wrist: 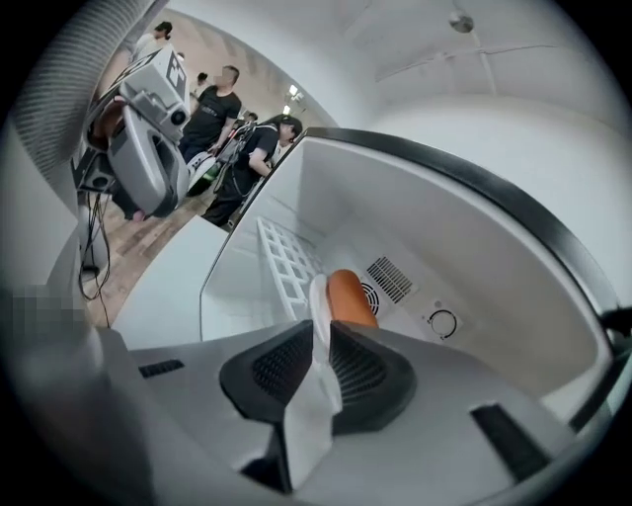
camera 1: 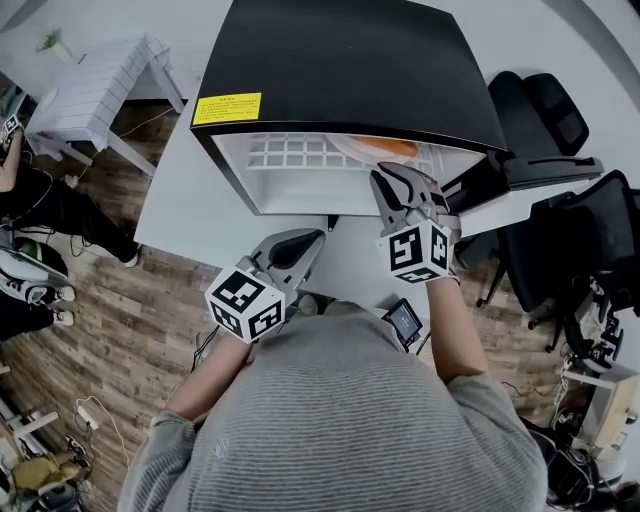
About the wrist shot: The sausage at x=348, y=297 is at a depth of seventeen centimetres.
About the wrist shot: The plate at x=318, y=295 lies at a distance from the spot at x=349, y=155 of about sixteen centimetres.
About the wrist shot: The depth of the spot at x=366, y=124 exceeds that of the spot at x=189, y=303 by one hundred fifty-nine centimetres.
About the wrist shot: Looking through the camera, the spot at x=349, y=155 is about fourteen centimetres away.
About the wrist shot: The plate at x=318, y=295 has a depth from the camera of eighteen centimetres.
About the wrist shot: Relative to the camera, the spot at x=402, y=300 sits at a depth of twenty-four centimetres.
